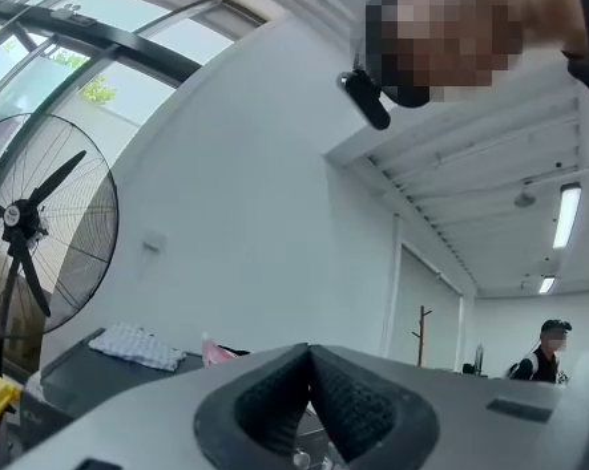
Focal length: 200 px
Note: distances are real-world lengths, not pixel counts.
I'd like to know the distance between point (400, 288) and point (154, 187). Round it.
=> roughly 8 feet
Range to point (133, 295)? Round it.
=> roughly 3 feet
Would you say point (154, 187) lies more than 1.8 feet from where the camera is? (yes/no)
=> yes
